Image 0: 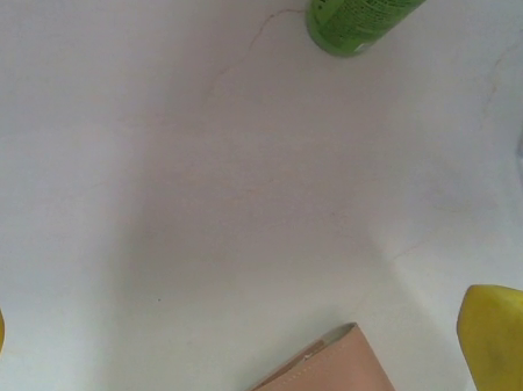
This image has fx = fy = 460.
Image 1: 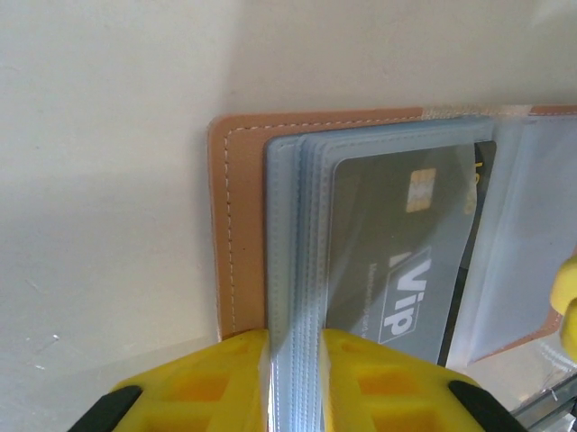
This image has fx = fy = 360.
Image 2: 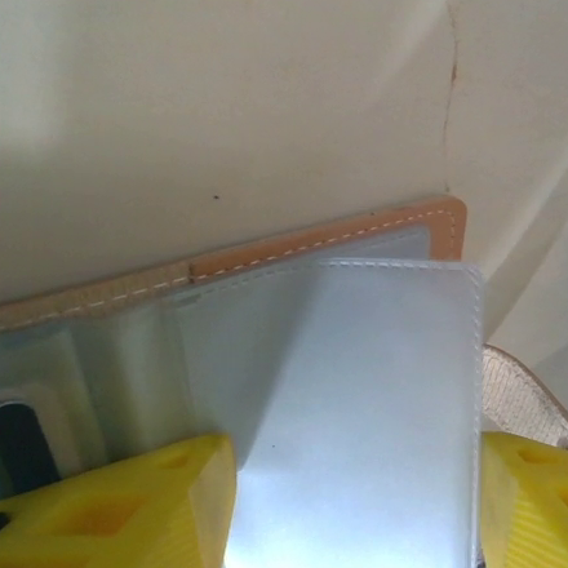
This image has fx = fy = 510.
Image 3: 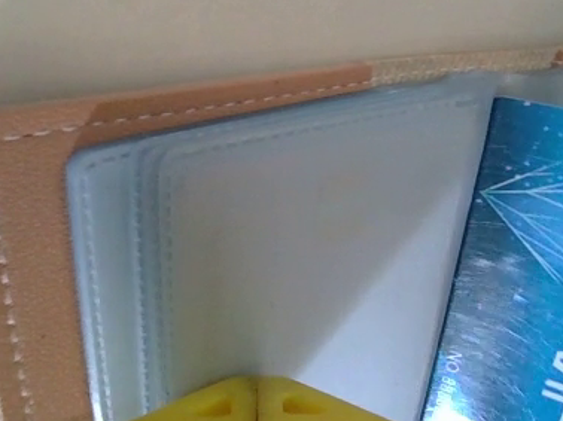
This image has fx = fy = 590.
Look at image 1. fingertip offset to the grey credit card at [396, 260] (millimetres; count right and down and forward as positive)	(28, -18, 14)
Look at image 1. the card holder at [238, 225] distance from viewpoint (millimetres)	78
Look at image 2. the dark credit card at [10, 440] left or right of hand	left
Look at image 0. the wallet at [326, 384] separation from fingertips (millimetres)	172
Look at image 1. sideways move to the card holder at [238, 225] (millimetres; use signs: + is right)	-13
